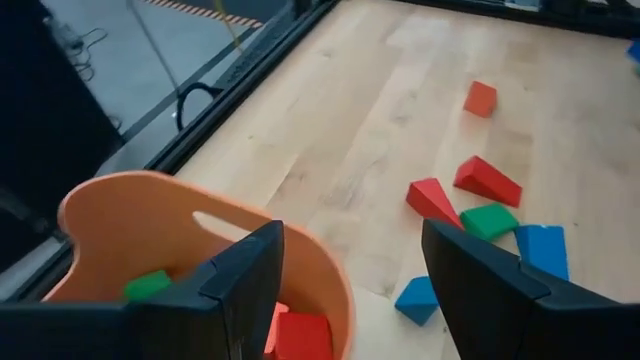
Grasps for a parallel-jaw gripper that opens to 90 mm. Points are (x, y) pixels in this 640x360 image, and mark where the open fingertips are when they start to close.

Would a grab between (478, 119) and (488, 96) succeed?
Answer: Yes

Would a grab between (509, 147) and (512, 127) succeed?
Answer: No

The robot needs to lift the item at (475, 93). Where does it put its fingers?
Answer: [[445, 98], [512, 114]]

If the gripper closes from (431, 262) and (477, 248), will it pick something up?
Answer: No

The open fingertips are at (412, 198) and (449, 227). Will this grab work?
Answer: No

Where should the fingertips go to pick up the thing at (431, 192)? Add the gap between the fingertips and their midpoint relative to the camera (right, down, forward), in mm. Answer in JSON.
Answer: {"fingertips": [[394, 218], [459, 199]], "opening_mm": 69, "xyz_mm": [100, 24, 310]}

